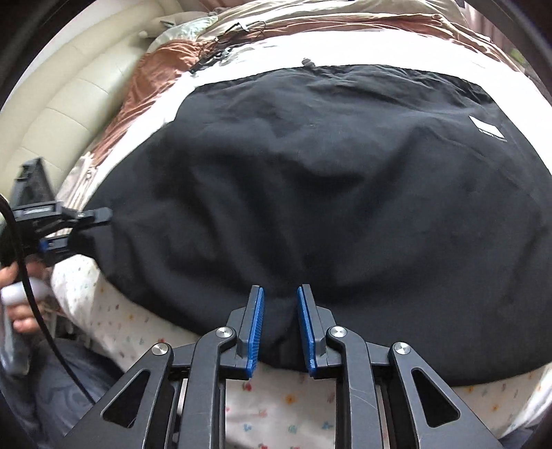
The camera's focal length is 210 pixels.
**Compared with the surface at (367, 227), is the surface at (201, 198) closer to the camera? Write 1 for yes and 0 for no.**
0

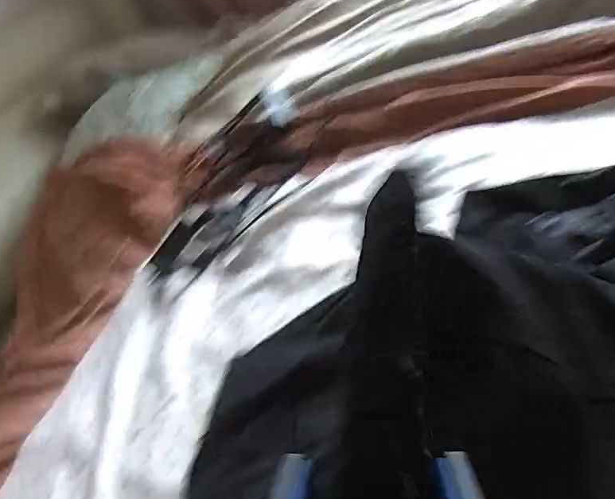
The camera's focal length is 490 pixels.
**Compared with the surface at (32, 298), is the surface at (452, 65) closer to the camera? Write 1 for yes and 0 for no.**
1

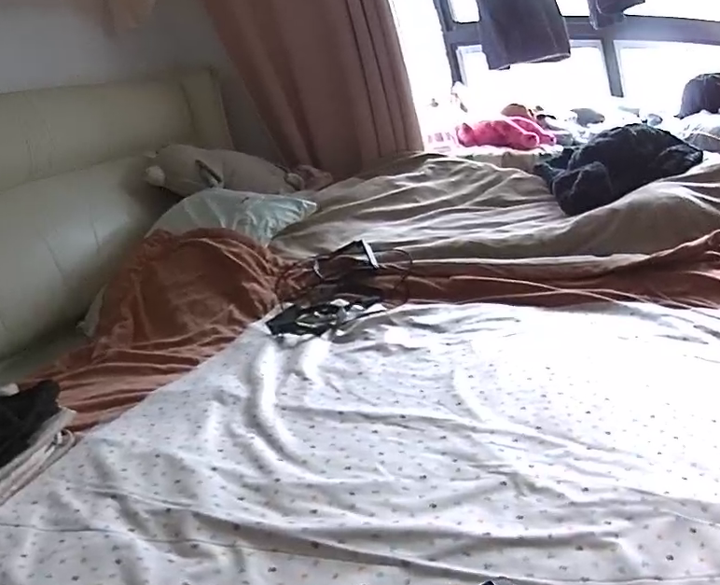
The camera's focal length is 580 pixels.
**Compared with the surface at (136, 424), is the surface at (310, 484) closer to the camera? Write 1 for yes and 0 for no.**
1

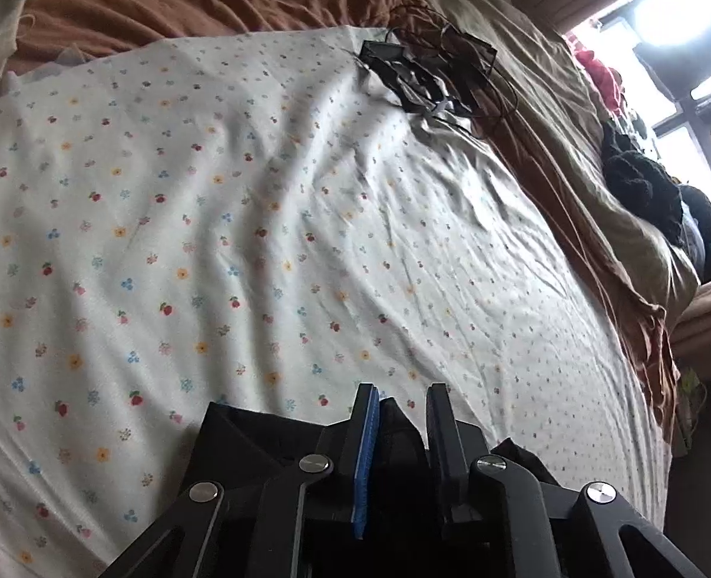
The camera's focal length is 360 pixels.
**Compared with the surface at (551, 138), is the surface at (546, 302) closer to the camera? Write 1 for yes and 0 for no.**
1

